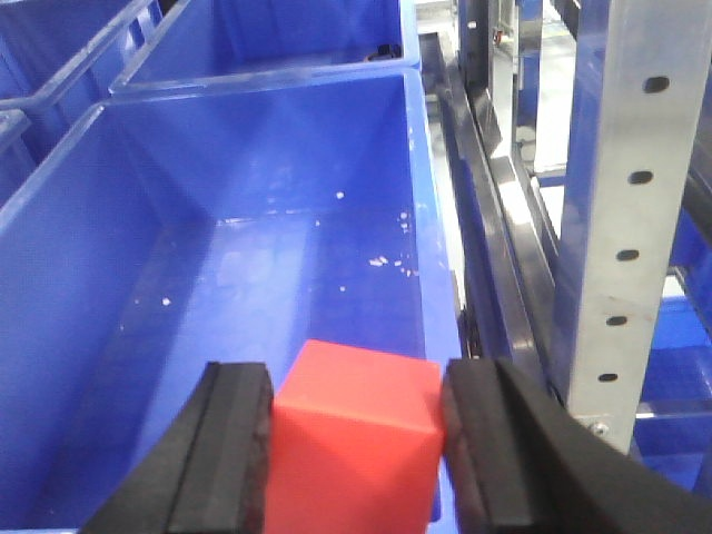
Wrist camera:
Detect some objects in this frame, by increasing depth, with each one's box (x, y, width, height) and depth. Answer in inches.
- perforated metal post: [552, 0, 160, 452]; 10.4 in
- blue plastic bin: [0, 71, 459, 459]; 26.3 in
- blue plastic bin: [112, 0, 309, 93]; 32.9 in
- perforated metal post: [457, 0, 40, 97]; 34.7 in
- blue plastic bin: [0, 0, 160, 161]; 38.6 in

